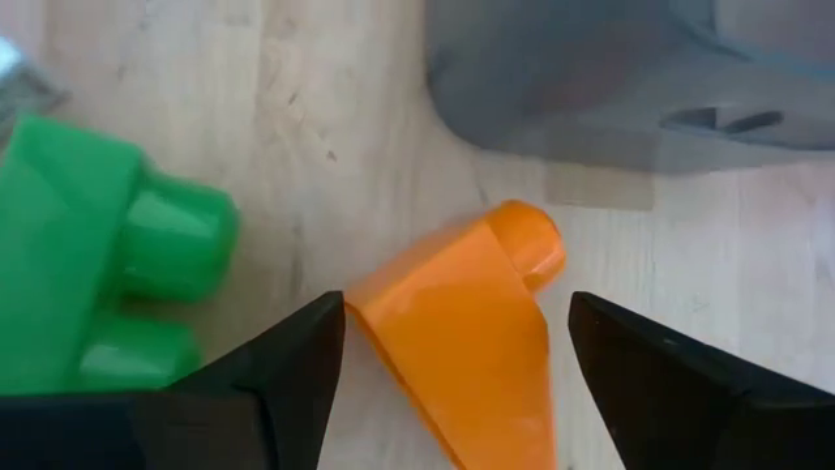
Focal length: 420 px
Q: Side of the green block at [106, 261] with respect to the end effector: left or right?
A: Hmm, left.
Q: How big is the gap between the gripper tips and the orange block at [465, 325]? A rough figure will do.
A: Looks like 0.01 m.
